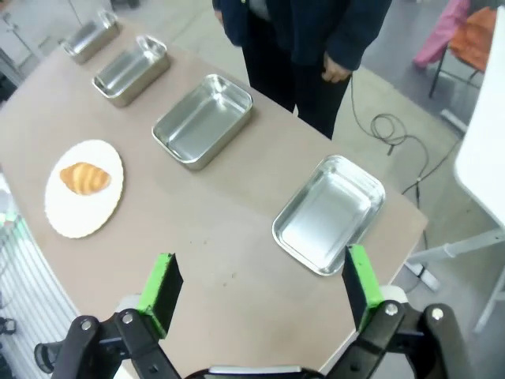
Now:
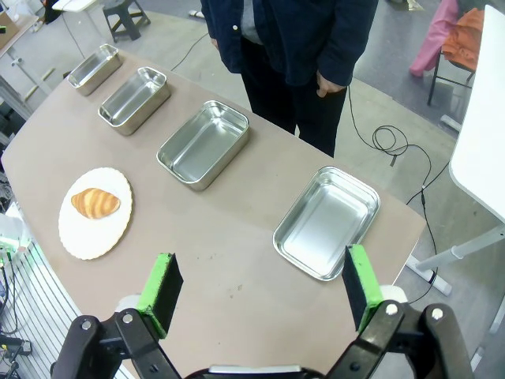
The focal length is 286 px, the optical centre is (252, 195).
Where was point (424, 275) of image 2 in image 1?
[413, 269]
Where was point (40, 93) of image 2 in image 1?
[34, 60]
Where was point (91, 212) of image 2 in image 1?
[79, 188]
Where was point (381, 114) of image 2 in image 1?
[381, 102]
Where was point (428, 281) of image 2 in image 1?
[416, 275]
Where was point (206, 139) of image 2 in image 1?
[205, 115]
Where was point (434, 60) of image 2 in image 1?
[439, 54]
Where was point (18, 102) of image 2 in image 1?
[11, 68]
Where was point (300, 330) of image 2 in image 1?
[294, 323]
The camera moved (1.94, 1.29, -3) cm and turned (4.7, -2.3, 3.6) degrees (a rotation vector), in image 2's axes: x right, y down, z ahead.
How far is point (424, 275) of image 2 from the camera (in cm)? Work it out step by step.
Match in image 1: (413, 269)
Lens distortion: too large to triangulate
Depth ~ 119.8 cm
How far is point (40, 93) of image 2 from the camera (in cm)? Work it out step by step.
Match in image 1: (34, 60)
Lens distortion: too large to triangulate
Depth ~ 206.8 cm
